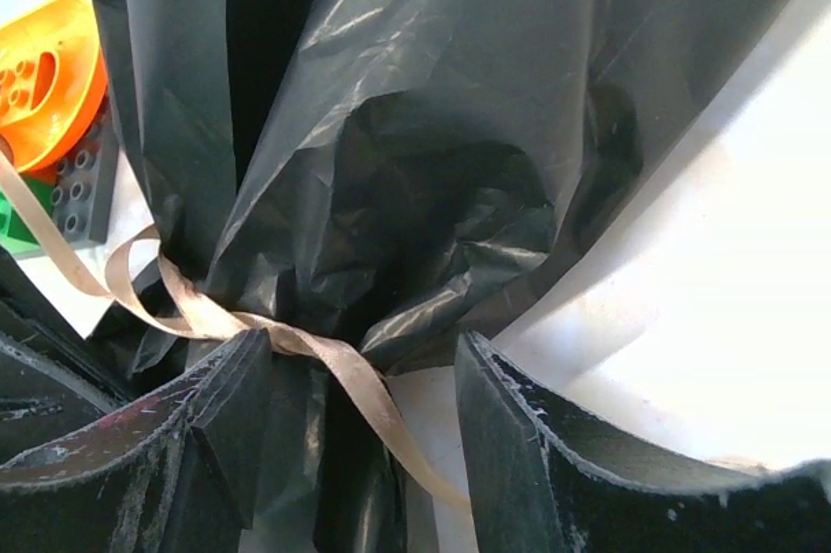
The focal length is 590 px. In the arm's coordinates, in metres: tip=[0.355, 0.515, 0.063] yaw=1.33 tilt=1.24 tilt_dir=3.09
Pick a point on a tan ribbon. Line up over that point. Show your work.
Tan ribbon: at (206, 322)
Where the gripper would land: (358, 342)
Gap right in the image ≈ -0.042 m
Gap up in the image ≈ 0.008 m
Image right, in the arm's axes = (cos(yaw), sin(yaw)) = (cos(1.33), sin(1.33)) = (0.238, 0.971)
Image up, in the arm's axes = (-sin(yaw), cos(yaw)) = (-0.971, 0.238)
Move = gap right × image right + gap up × image up = -0.042 × (0.238, 0.971) + 0.008 × (-0.971, 0.238) = (-0.018, -0.039) m
New position = tip + move = (0.355, 0.515) + (-0.018, -0.039) = (0.337, 0.476) m
Length of the move = √((-0.018)² + (-0.039)²) = 0.043 m
Lined up before moving (within 0.02 m)? 0.043 ≥ 0.02, so no
